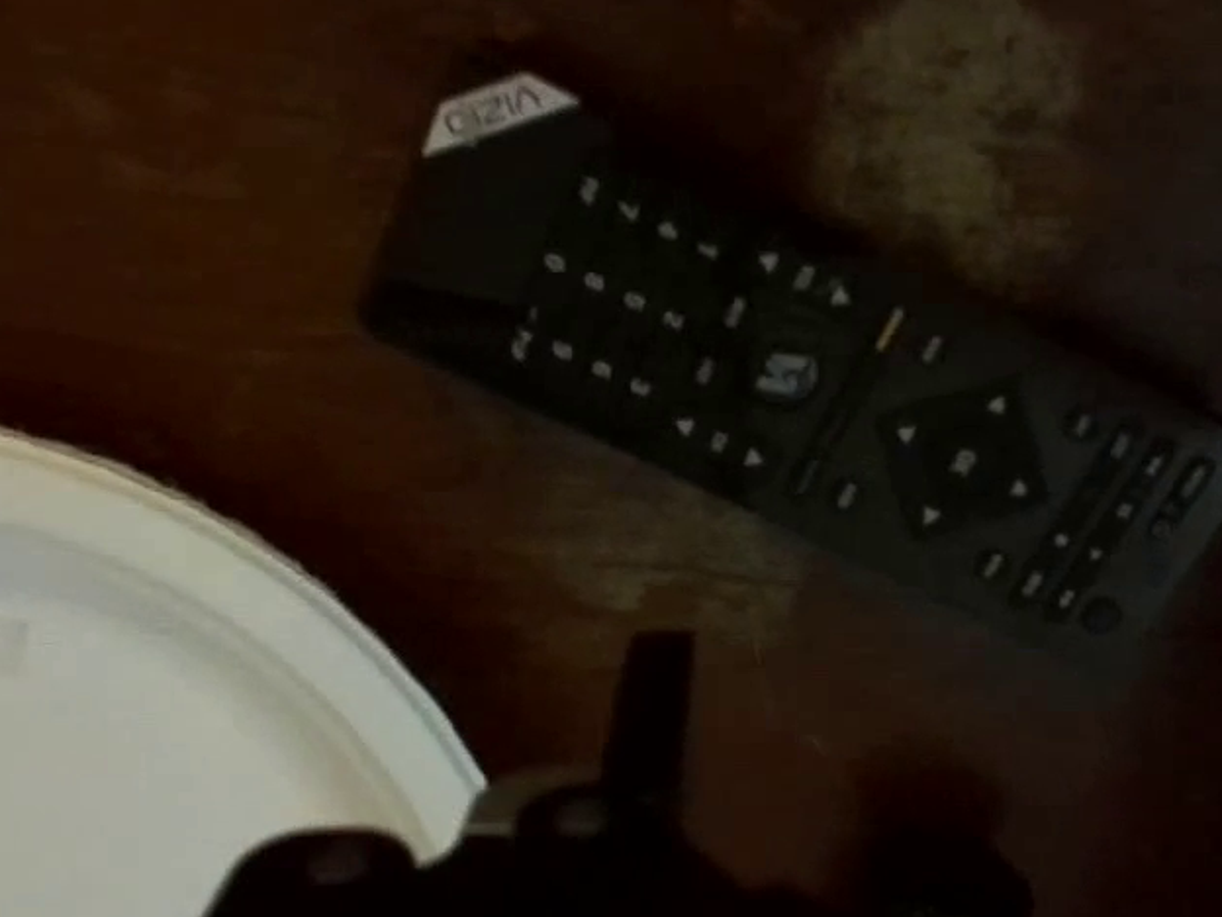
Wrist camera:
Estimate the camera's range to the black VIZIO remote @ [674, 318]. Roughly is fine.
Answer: Roughly 26 centimetres
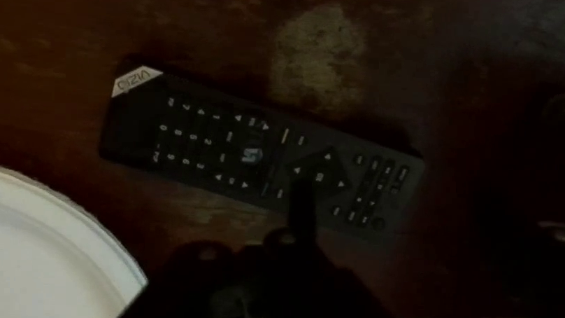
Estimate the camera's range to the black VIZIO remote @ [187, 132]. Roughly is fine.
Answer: Roughly 26 centimetres
